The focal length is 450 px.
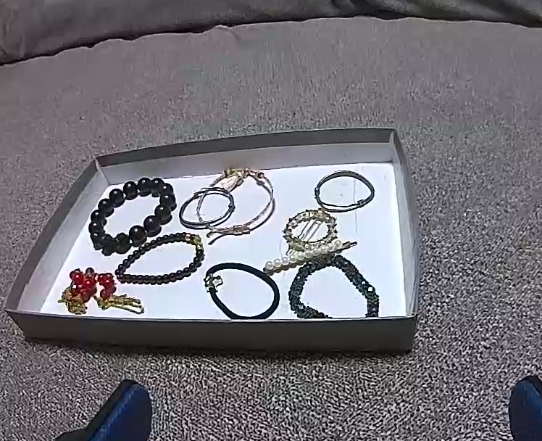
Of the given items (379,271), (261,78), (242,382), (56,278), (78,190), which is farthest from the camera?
(261,78)

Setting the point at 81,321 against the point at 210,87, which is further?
the point at 210,87

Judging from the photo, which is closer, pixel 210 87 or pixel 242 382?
pixel 242 382

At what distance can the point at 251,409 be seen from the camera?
0.239 meters

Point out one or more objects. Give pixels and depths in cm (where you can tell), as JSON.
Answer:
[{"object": "shallow grey tray", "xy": [216, 336], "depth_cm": 26.0}, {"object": "pearl clip", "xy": [306, 254], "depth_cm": 31.5}, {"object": "dark green bead bracelet", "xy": [333, 287]}, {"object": "large black bead bracelet", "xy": [132, 215]}, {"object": "black hair tie", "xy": [243, 291]}]

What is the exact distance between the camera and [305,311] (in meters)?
0.281

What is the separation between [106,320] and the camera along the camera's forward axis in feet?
0.877

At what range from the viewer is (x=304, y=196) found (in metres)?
0.368

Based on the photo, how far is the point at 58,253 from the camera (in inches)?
14.33

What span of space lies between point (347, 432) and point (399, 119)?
1.052 ft

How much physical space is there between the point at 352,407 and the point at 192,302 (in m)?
0.136

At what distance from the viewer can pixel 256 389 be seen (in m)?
0.249

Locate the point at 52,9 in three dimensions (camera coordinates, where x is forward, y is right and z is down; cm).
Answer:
(81.5, -48.7, -46.6)

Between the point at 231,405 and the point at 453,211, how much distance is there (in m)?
0.218

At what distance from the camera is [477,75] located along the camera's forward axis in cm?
48.9

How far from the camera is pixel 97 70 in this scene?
688 millimetres

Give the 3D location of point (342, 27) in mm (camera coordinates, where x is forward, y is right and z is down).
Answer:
(647, 103, -303)

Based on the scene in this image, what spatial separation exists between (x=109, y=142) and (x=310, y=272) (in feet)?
1.058
